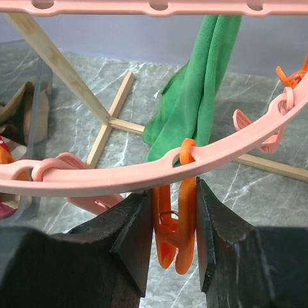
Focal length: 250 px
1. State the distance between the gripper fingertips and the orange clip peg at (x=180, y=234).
3.0 cm.
